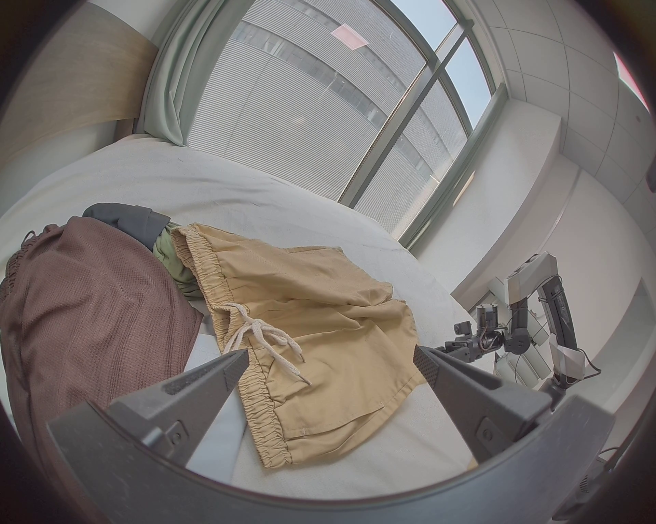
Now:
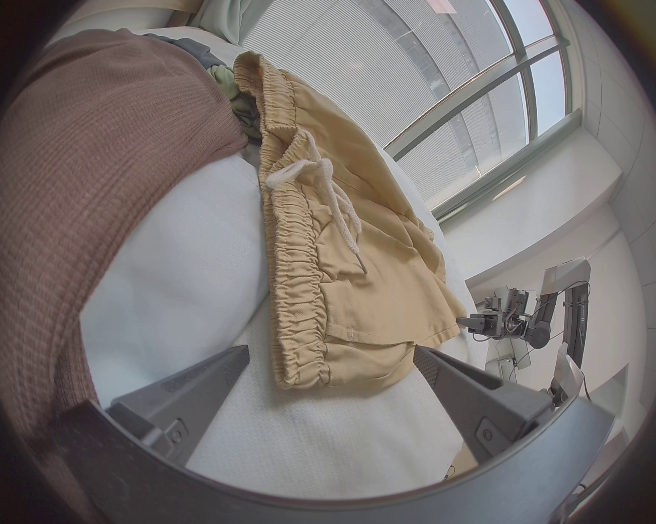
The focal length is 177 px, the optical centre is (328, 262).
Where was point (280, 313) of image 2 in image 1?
[253, 434]
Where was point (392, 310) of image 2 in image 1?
[344, 397]
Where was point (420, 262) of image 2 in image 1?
[375, 331]
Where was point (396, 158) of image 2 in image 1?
[355, 200]
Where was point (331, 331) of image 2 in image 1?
[286, 435]
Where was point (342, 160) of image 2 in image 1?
[276, 296]
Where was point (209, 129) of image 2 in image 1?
[177, 338]
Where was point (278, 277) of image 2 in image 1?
[247, 416]
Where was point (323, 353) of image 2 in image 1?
[285, 447]
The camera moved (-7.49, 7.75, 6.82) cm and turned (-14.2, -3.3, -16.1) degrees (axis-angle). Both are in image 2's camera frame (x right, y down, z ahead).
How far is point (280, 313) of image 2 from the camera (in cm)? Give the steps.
Match in image 1: (253, 434)
Lens distortion: too large to triangulate
Estimated depth ~ 8.3 cm
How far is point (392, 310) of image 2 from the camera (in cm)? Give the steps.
Match in image 1: (344, 397)
Lens distortion: too large to triangulate
Estimated depth ~ 17.0 cm
